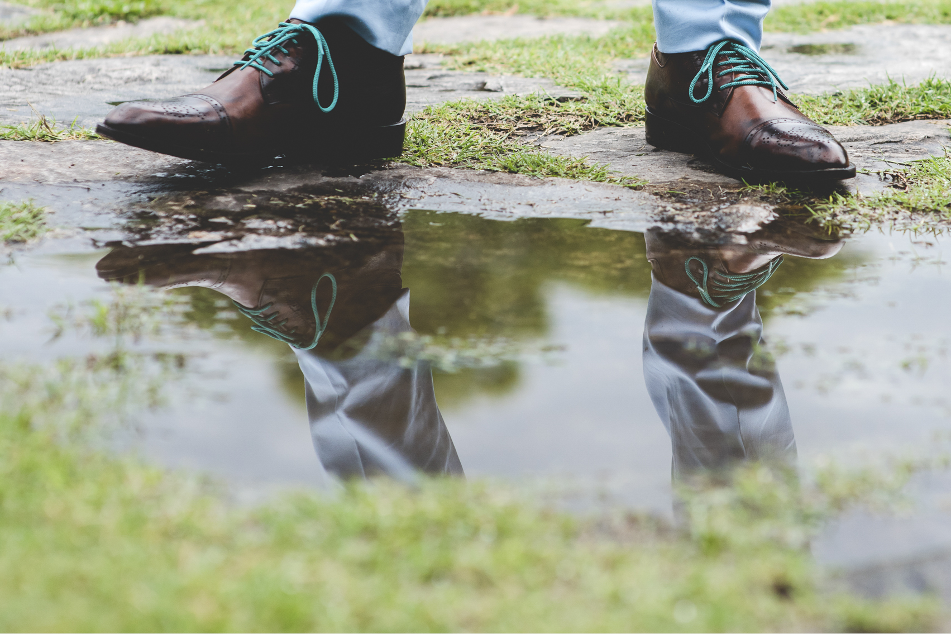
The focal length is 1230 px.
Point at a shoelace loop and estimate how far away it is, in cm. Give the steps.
Pixel: (280, 46)
Endpoints: (255, 38), (337, 75)
Size in the image = √((337 − 255)² + (75 − 38)²) = 90 px
Actual size ≈ 8.2 cm
Depth = focal length × actual size / size in the image = 1230 × 8.2 / 90 = 112.1 cm
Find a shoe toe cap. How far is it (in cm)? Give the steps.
Pixel: (160, 114)
Endpoints: (103, 122), (214, 109)
Size in the image = √((214 − 103)² + (122 − 109)²) = 112 px
Actual size ≈ 9.5 cm
Depth = focal length × actual size / size in the image = 1230 × 9.5 / 112 = 104.3 cm
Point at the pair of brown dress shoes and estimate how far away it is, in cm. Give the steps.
Pixel: (369, 98)
Endpoints: (115, 109), (839, 143)
Size in the image = √((839 − 115)² + (143 − 109)²) = 725 px
Actual size ≈ 66.7 cm
Depth = focal length × actual size / size in the image = 1230 × 66.7 / 725 = 113.2 cm
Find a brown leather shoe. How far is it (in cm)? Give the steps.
Pixel: (281, 105)
Endpoints: (98, 132), (404, 84)
Size in the image = √((404 − 98)² + (132 − 84)²) = 310 px
Actual size ≈ 28.3 cm
Depth = focal length × actual size / size in the image = 1230 × 28.3 / 310 = 112.3 cm
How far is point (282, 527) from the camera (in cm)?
68.1
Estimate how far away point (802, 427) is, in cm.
75.5
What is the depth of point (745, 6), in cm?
121.0
